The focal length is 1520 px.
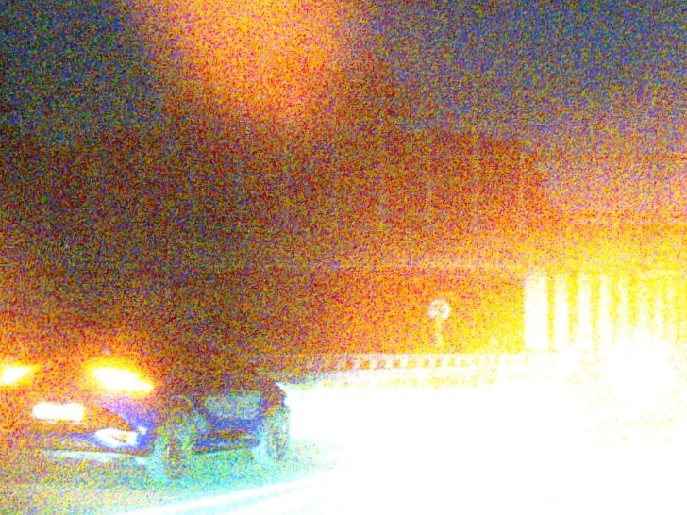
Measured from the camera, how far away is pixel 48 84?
67.0m

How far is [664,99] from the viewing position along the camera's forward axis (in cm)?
6569

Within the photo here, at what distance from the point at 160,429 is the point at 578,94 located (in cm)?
5158

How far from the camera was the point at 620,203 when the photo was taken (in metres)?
65.5

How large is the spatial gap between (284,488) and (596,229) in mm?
52120

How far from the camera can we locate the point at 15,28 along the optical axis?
52.2m

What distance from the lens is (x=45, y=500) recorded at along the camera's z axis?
15266mm

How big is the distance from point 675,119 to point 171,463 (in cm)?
5171

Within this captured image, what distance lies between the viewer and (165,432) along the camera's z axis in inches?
654

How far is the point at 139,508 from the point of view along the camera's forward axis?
14.7 meters

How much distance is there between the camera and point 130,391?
52.3 ft

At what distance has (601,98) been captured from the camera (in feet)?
216

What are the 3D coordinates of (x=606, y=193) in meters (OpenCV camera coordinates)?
(11.39, -2.66, 65.64)

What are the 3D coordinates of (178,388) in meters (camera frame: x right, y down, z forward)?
(-1.77, 1.37, 17.00)

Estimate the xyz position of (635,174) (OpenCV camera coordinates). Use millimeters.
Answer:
(12649, -3486, 65555)

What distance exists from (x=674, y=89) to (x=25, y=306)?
104 ft

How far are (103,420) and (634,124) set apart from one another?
52.8 meters
